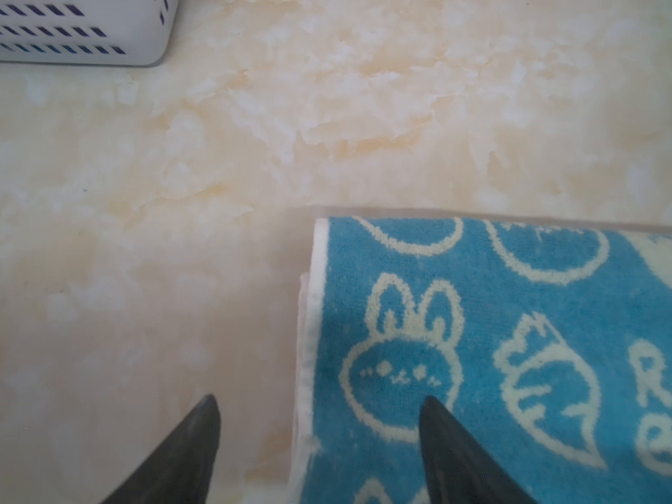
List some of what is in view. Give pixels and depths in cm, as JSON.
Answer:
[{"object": "worktop", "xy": [229, 152], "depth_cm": 16.5}, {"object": "folded rabbit towel", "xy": [535, 340], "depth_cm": 12.2}]

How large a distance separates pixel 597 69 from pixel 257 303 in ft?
0.772

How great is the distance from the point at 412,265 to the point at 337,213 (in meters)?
0.055

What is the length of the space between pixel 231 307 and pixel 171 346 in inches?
1.40

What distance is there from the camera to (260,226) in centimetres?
15.5

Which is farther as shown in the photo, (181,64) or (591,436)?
(181,64)

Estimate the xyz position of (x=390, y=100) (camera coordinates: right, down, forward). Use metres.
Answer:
(0.032, -0.086, 0.174)

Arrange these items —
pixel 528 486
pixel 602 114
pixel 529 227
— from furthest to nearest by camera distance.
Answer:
pixel 602 114, pixel 529 227, pixel 528 486

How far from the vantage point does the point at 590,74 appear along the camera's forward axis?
177mm

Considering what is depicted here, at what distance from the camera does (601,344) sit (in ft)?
0.415

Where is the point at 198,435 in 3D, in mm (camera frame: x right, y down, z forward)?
(-38, 48, 76)

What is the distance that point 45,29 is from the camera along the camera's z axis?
14.4 cm

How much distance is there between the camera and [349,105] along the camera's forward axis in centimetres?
17.3

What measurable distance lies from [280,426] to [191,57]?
216 millimetres

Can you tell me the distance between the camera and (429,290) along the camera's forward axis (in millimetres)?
117

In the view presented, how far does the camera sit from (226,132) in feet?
0.552

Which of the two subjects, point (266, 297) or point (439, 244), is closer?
point (439, 244)

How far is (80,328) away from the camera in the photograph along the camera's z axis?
14.1cm
